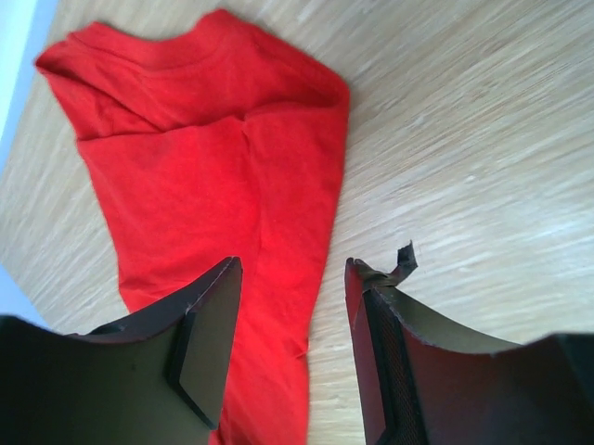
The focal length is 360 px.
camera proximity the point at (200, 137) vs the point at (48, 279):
the point at (200, 137)
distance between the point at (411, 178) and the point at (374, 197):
2.6 cm
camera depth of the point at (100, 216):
40.5 cm
